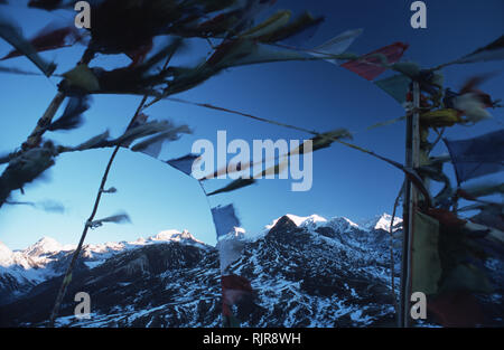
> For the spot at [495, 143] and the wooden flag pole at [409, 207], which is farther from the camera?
The farther one is the spot at [495, 143].
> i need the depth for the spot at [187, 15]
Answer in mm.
Around 1479 mm.
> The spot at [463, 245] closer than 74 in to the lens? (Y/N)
Y.
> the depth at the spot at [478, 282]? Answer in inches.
Close to 54.4 in.
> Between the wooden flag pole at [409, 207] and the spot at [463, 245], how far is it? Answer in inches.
~11.9 in
